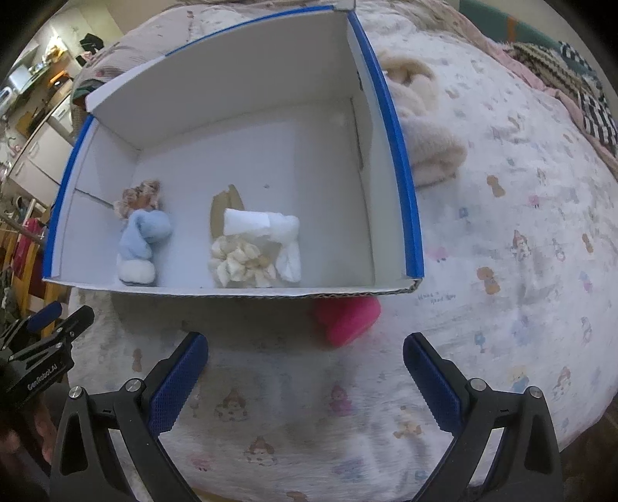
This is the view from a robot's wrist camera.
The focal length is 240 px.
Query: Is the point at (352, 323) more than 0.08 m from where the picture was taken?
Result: Yes.
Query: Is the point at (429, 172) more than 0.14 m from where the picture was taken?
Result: Yes.
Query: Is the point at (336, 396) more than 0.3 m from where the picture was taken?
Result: No.
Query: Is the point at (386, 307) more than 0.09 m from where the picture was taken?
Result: Yes.
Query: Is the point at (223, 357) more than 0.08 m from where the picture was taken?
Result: Yes.
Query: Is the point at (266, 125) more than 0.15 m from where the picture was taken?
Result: Yes.
